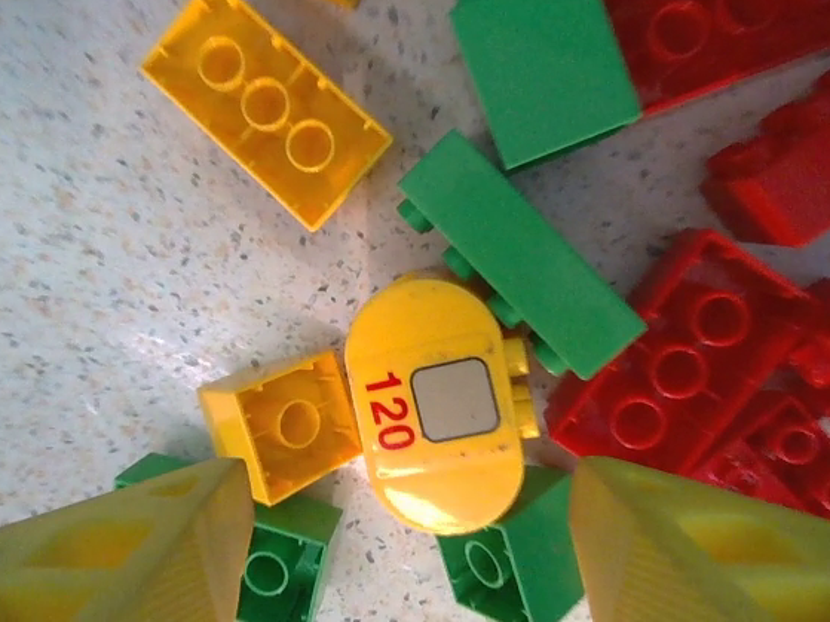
To shift a zoomed-in viewing window from the yellow lego at (248,88) over to the green studded plastic brick at (504,242), would the window move right or left?
A) right
B) left
A)

To stop the yellow lego at (248,88) from being pushed sideways into the green studded plastic brick at (504,242), which side of the yellow lego at (248,88) should a stopper go on, left or right, as the camera sees it?
A) right
B) left
A)

If a waterline drawn on the image rose steadily from its bottom edge, which of the green studded plastic brick at (504,242) or the yellow lego at (248,88) would it reach last?
A) the yellow lego
B) the green studded plastic brick
A)

